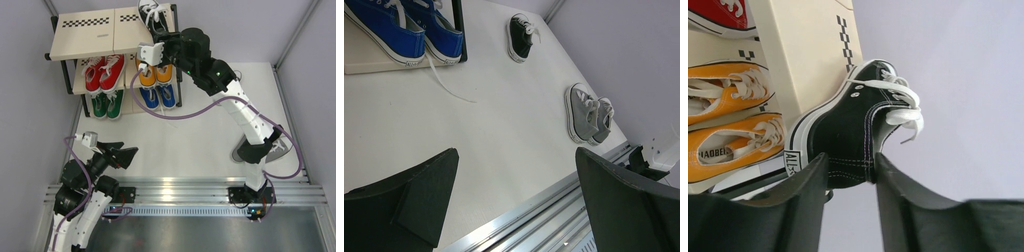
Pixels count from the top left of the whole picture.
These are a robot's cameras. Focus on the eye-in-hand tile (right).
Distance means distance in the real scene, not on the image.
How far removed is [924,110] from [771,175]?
348 mm

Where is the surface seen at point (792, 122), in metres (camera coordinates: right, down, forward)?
(-0.059, -0.005, 0.191)

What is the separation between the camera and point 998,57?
16.29 inches

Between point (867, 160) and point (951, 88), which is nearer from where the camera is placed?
point (867, 160)

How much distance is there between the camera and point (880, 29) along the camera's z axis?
475mm

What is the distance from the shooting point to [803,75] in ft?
0.65

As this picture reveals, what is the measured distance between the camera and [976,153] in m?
0.46

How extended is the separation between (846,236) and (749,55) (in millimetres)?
540

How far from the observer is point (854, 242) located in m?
0.60

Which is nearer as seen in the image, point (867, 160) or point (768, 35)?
point (867, 160)

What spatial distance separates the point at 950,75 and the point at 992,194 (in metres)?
0.29

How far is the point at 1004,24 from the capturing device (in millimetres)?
401

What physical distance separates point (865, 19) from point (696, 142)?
42.2 centimetres

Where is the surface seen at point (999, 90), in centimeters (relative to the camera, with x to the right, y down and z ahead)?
(29.9, -7.8, 42.3)

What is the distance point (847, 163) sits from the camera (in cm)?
14.7

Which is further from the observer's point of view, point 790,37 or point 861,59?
point 861,59

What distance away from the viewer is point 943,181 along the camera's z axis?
48.9 centimetres
